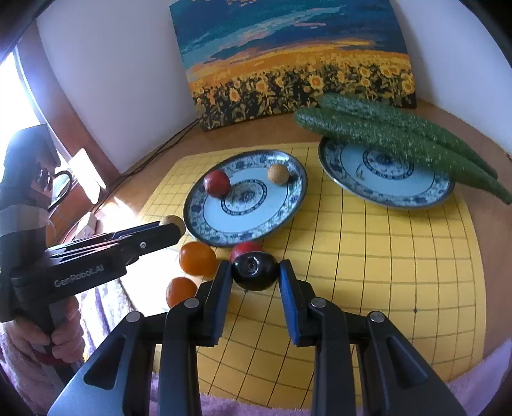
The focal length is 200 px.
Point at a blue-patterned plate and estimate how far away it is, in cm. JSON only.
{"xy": [256, 205], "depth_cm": 21.1}
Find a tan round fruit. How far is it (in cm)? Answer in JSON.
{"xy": [278, 173], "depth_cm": 20.7}
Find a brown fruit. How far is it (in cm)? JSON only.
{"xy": [180, 289], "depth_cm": 14.4}
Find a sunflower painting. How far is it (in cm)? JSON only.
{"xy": [255, 58], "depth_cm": 30.6}
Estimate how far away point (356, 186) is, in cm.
17.8
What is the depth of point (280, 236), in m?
0.183
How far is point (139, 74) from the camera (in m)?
0.346
